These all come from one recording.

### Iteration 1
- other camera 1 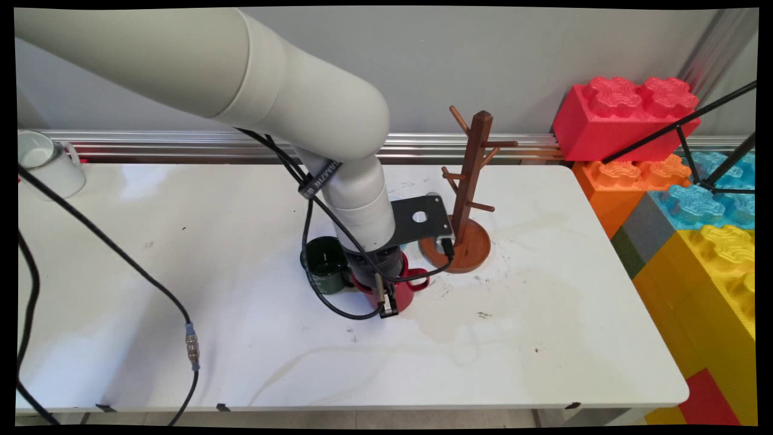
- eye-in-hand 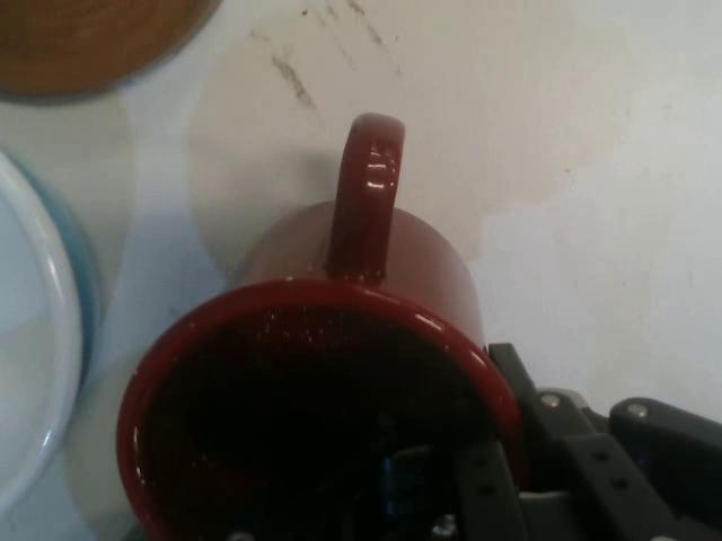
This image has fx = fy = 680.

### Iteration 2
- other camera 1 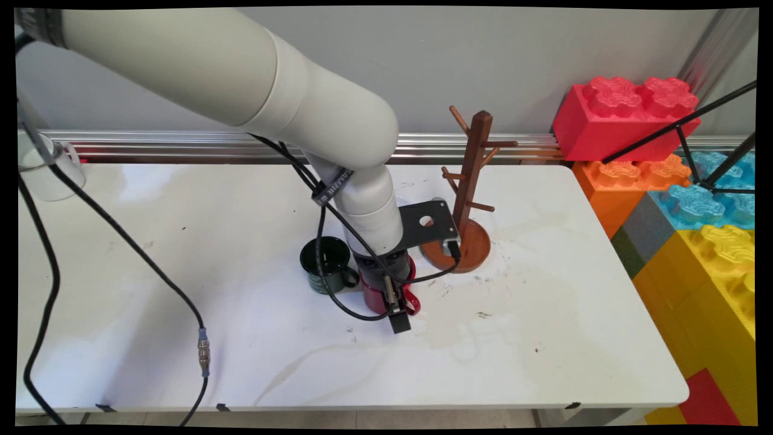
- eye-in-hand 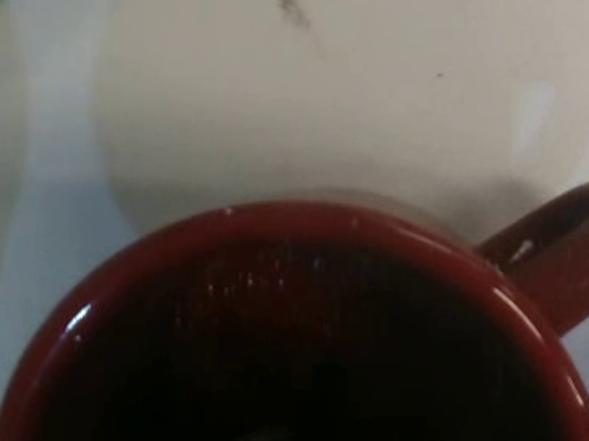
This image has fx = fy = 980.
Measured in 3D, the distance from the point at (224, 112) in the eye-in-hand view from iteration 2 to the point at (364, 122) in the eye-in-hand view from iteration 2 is 3.3 cm.
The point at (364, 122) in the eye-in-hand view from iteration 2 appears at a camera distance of 23.1 cm.
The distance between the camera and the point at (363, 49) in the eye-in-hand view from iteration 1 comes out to 24.4 cm.
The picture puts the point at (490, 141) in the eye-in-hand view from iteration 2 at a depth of 22.8 cm.
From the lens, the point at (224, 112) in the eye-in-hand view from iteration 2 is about 23.4 cm away.
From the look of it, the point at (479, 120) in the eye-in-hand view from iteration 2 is 22.8 cm from the camera.
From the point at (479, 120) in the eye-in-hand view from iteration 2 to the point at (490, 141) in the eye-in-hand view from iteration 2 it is 0.6 cm.
